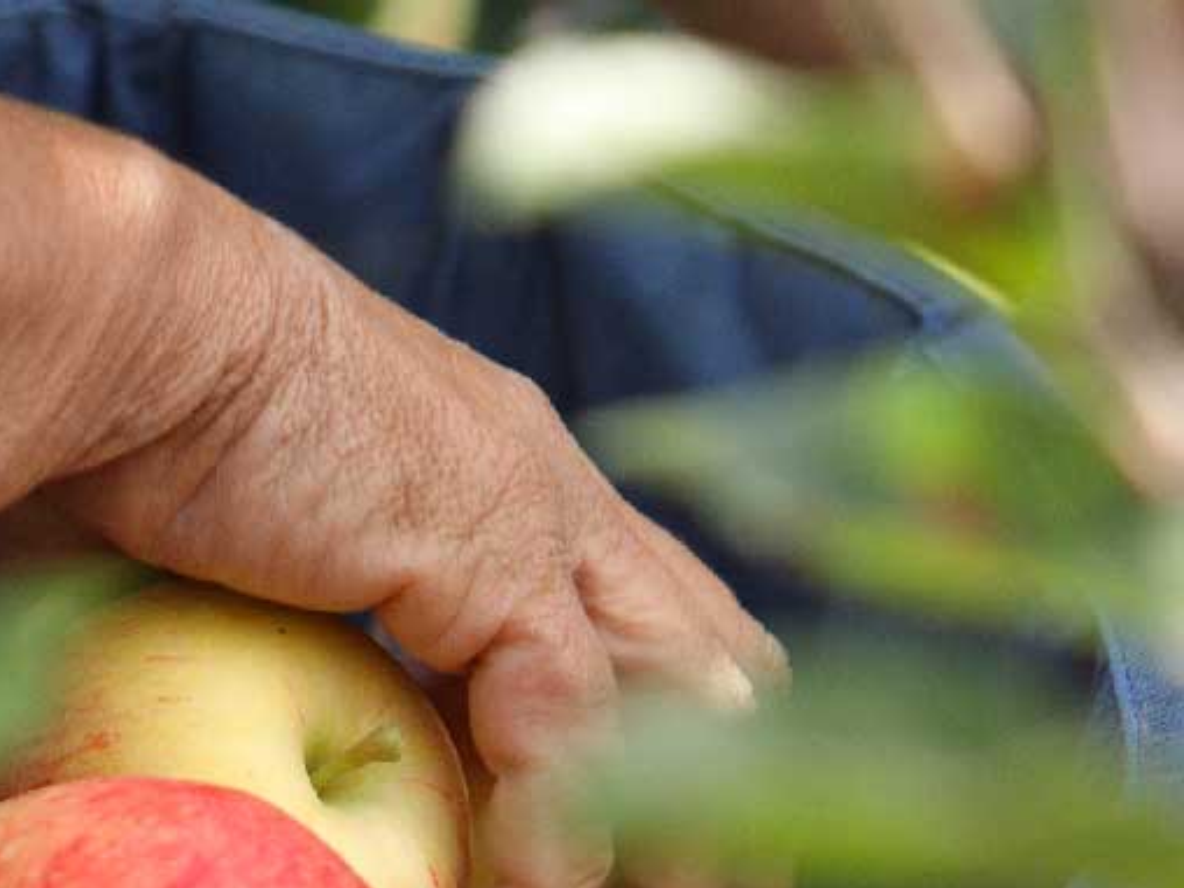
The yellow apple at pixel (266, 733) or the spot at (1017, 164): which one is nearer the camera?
The spot at (1017, 164).

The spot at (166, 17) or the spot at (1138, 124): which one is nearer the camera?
The spot at (1138, 124).

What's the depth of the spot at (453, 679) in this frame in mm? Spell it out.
Seven hundred sixteen millimetres.

